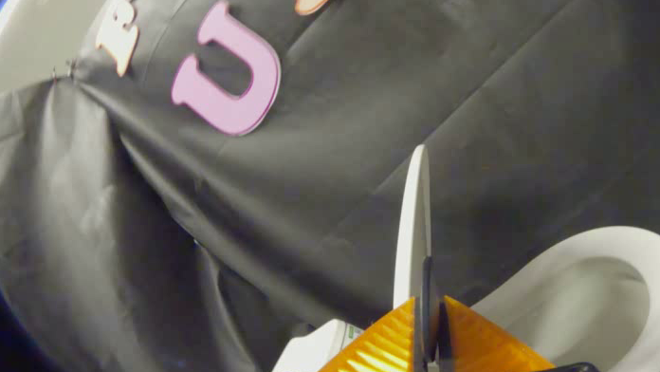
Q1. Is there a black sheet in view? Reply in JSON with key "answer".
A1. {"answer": "yes"}

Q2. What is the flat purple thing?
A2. It is a cut-out letter U.

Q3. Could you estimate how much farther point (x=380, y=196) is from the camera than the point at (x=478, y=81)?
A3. My estimate is 4.8 inches.

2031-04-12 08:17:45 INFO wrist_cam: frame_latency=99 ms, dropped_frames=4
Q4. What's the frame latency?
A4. 99 ms

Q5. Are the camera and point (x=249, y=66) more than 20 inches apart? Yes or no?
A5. yes

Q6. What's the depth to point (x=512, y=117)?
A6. Depth: 18.6 inches.

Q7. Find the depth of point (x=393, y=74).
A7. I'd say 20.9 inches.

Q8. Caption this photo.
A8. Gripper facing a dark, letter-decorated backdrop

